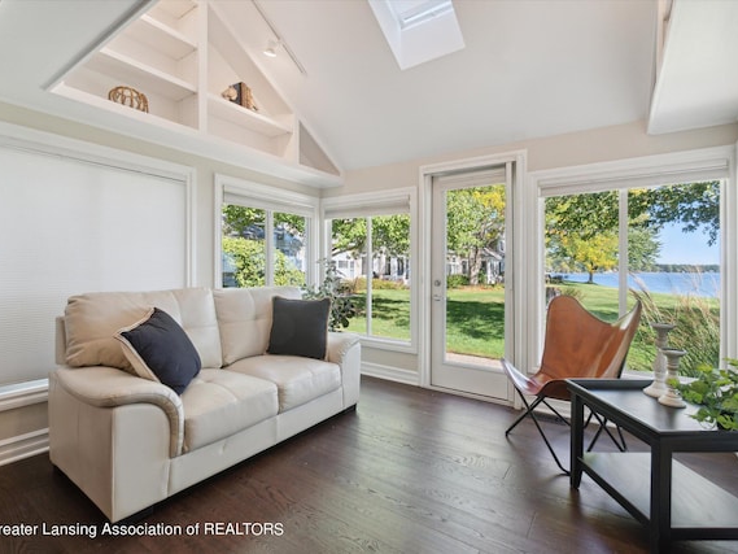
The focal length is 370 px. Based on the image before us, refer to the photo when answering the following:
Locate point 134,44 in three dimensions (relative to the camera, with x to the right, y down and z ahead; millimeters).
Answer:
(-1776, -1754, 2765)

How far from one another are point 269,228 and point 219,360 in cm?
175

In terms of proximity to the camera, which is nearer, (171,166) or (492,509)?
(492,509)

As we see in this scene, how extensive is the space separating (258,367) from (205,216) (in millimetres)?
1553

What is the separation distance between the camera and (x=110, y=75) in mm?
2636

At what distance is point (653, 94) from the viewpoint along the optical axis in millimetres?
2355

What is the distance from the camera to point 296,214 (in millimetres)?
4272

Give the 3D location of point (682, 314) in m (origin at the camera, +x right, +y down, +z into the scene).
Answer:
(2.27, 0.27, 2.76)

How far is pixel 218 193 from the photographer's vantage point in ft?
11.0

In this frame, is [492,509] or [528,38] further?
[528,38]

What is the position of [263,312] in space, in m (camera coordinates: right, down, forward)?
(-0.86, 0.29, 3.02)

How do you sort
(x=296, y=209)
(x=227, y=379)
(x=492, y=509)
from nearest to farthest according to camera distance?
1. (x=492, y=509)
2. (x=227, y=379)
3. (x=296, y=209)

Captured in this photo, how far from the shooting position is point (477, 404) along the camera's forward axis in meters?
3.31

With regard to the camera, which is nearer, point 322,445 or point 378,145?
point 322,445

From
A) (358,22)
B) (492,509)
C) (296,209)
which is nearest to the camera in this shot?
(492,509)

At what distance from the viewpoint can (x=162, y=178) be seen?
2.96 meters

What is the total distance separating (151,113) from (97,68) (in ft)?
1.33

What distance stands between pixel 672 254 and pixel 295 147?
330cm

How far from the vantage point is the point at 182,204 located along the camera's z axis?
3093 mm

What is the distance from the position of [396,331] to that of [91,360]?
9.08 feet

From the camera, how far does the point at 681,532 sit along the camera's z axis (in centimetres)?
151

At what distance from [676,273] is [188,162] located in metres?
3.88

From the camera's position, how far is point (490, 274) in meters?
3.49
